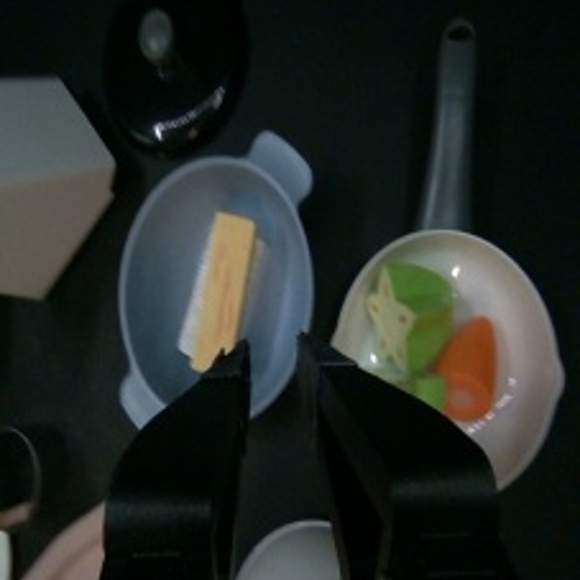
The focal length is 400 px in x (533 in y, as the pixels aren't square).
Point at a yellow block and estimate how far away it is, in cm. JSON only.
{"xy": [231, 246], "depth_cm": 23.9}
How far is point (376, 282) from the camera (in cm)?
23.9
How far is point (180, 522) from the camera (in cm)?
7.0
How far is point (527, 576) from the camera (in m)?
0.23
